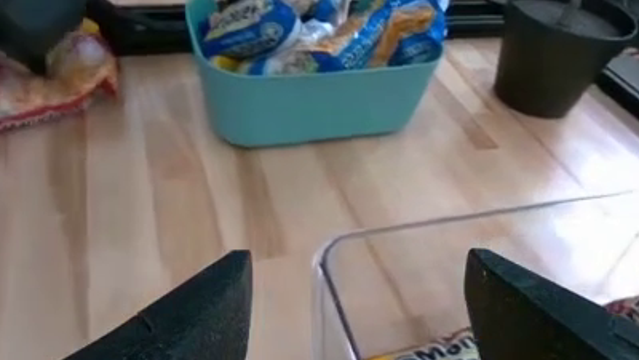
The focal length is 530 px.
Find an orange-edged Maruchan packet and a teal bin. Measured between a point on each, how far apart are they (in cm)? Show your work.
Orange-edged Maruchan packet: at (3, 98), depth ≈ 39.7 cm
Teal bin: at (270, 111), depth ≈ 39.9 cm
Offset across the image ≈ 20.4 cm
Depth offset = 39.9 - 39.7 = 0.2 cm
Straight-line distance = sqrt(offset across the image^2 + depth offset^2) = sqrt(20.4^2 + 0.2^2) = 20.4 cm
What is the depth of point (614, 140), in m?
0.507
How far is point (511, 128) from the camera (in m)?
0.500
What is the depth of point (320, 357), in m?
0.301
